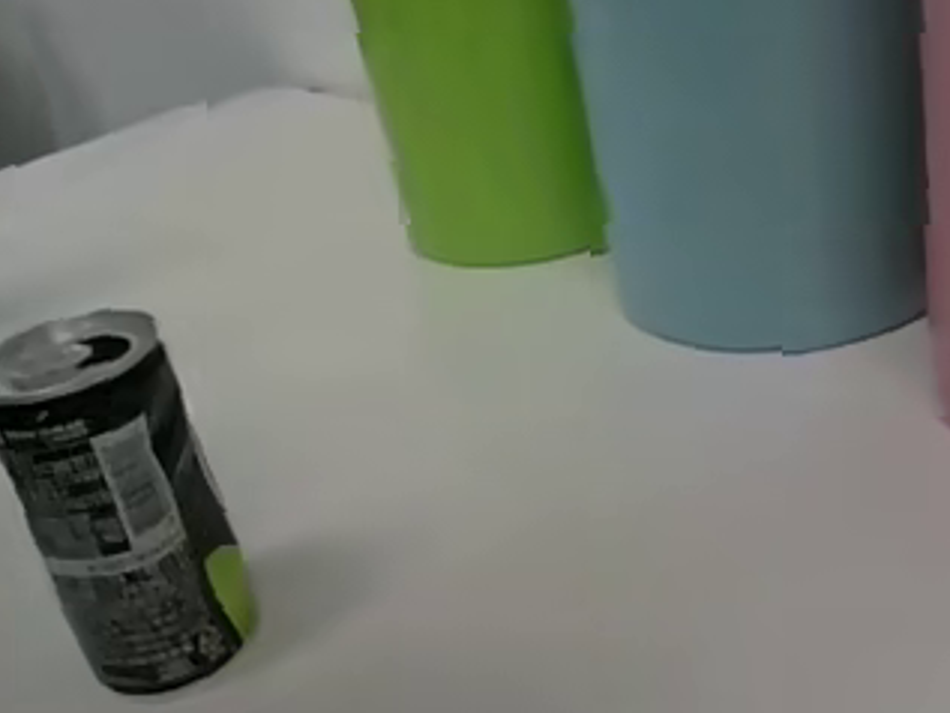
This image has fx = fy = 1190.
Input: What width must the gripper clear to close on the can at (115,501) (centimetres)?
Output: 5.1
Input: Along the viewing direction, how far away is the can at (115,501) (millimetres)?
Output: 314
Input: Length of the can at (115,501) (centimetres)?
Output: 11.2
